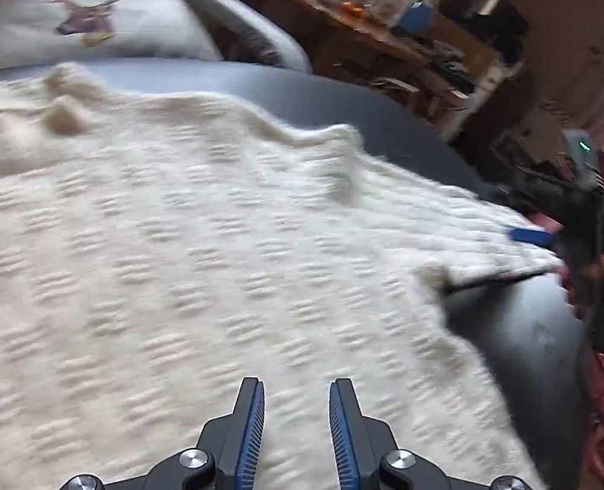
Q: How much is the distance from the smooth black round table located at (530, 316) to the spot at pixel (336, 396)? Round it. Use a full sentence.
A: The spot at pixel (336, 396) lies at a distance from the smooth black round table located at (530, 316) of about 12 inches.
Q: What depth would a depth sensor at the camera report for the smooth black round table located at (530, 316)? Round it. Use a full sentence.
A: The camera sees the smooth black round table located at (530, 316) at a depth of 13 inches.
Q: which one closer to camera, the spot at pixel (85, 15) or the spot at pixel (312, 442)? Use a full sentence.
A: Checking the spot at pixel (85, 15) against the spot at pixel (312, 442), the one with less depth is the spot at pixel (312, 442).
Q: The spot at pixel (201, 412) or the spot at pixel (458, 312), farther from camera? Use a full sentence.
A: Of the spot at pixel (201, 412) and the spot at pixel (458, 312), the more remote from the camera is the spot at pixel (458, 312).
